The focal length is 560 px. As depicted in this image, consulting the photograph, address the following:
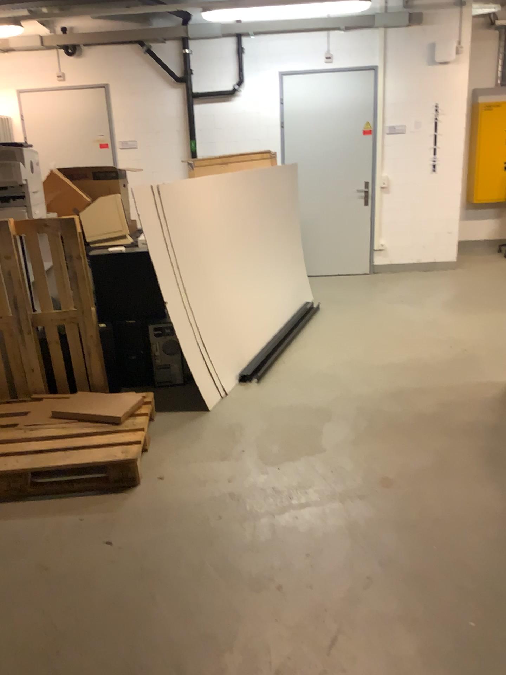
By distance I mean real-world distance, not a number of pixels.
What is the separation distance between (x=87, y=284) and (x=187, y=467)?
1308 millimetres

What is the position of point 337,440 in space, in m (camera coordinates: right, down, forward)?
(0.46, 0.59, 2.99)

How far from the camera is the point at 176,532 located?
232cm

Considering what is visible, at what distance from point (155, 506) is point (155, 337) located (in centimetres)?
152

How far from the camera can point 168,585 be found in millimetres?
2045

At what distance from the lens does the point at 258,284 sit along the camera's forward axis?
462cm

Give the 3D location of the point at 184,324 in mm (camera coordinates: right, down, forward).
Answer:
(-419, -36, 3473)

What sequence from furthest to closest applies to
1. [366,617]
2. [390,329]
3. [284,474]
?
[390,329]
[284,474]
[366,617]

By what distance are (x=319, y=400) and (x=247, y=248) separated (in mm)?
1595

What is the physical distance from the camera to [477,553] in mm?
2113

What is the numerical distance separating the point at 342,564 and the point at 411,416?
130cm

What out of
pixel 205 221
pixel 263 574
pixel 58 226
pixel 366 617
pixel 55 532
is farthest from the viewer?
pixel 205 221

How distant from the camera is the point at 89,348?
3.53 m

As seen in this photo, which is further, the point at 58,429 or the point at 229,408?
the point at 229,408

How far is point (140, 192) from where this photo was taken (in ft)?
11.1

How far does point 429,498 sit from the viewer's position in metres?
2.46

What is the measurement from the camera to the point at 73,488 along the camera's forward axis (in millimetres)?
2643

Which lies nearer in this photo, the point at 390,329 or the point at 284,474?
the point at 284,474

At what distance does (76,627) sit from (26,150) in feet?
9.52

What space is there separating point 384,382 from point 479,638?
2.04 meters

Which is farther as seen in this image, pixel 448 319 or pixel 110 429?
pixel 448 319

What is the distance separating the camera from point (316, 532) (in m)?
2.28

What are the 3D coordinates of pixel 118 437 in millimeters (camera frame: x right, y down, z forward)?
(-666, 537, 2793)
